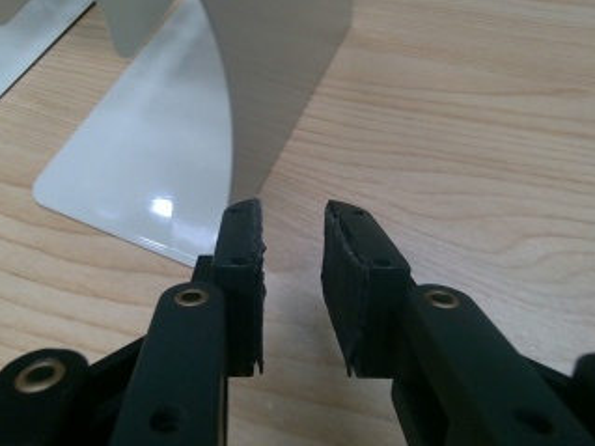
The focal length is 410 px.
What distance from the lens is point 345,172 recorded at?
5.91 inches

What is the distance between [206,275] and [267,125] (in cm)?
6.9

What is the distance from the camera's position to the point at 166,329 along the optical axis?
6.1cm

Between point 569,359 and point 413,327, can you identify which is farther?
point 569,359

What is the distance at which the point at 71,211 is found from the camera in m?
0.145

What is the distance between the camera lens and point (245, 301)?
0.075 metres

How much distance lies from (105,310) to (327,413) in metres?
0.076

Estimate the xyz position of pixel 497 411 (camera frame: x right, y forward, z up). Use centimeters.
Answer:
(2.3, 5.0, -2.2)

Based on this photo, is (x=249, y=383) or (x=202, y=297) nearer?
(x=202, y=297)

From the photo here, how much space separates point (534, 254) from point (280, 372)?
8.6cm

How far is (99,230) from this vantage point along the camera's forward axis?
0.141 meters

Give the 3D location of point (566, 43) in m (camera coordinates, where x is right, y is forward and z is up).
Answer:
(0.111, 0.179, 0.075)

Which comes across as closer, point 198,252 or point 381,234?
point 381,234

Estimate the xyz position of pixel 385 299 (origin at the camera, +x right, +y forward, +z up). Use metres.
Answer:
(0.016, 0.075, -0.014)

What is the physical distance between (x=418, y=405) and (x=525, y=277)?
3.14 inches

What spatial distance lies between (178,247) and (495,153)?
4.64 inches

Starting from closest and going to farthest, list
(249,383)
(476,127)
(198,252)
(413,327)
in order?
(413,327), (249,383), (198,252), (476,127)

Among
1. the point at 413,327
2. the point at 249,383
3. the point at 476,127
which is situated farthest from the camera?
the point at 476,127

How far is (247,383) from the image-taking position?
115 mm

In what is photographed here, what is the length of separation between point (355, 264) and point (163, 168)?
0.335ft

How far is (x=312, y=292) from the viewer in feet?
0.421

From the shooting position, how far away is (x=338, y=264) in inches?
3.48

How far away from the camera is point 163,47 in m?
0.187
